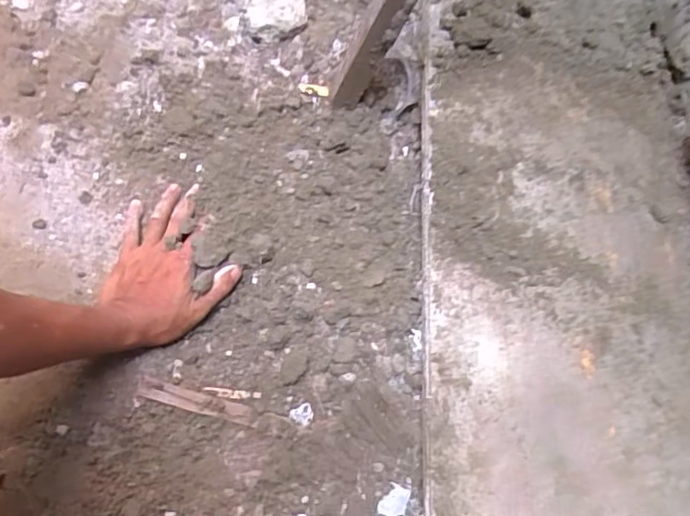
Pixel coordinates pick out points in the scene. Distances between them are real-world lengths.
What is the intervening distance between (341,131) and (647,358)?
419 mm

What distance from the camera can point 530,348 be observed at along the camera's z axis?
1.828ft

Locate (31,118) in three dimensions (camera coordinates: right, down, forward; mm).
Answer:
(-380, -169, 688)

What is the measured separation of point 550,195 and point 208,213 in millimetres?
377

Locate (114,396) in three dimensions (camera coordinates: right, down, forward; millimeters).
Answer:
(-233, 140, 573)

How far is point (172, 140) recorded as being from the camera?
2.215ft

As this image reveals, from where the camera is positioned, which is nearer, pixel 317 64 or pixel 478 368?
pixel 478 368

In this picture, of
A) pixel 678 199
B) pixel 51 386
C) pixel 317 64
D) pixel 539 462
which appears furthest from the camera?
pixel 317 64

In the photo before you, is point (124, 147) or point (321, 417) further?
point (124, 147)

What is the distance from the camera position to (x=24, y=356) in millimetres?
441

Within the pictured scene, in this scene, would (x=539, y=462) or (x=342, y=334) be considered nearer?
(x=539, y=462)

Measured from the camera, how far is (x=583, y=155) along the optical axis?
2.133ft

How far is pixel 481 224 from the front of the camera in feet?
1.959

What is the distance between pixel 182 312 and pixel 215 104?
0.931 feet

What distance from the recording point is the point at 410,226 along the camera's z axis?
25.91 inches

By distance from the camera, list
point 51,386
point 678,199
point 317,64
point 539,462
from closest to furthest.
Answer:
point 539,462 → point 51,386 → point 678,199 → point 317,64

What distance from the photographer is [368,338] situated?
1.972 ft

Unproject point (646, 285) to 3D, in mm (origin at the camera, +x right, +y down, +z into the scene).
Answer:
(313, 28, 590)

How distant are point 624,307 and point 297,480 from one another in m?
0.372

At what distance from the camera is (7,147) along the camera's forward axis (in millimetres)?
671

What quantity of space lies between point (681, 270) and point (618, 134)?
173 mm

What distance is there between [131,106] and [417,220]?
14.92 inches

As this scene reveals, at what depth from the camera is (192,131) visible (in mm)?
680
